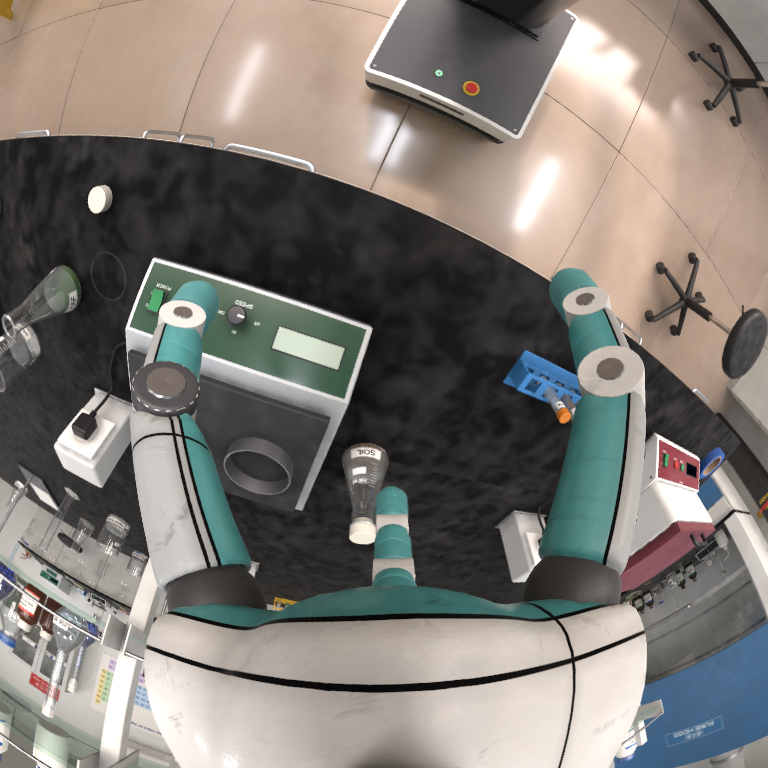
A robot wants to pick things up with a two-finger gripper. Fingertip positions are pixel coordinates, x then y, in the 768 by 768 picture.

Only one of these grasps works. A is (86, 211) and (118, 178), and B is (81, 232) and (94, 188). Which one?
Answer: A

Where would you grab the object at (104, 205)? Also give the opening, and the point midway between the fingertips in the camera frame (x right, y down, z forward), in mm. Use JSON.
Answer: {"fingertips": [[101, 178], [104, 219]], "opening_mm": 58, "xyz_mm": [-377, -248, 275]}

